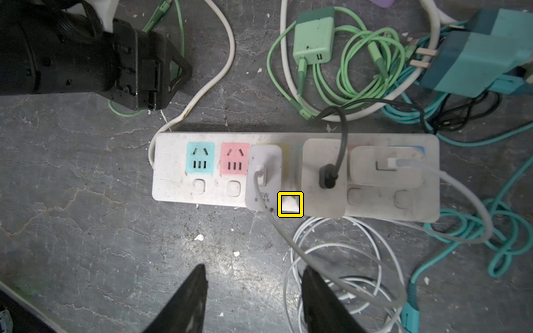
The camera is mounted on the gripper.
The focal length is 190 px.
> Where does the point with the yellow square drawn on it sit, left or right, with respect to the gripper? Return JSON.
{"result": "right"}
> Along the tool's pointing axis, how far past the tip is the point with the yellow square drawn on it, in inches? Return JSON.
{"result_in": 3.7}
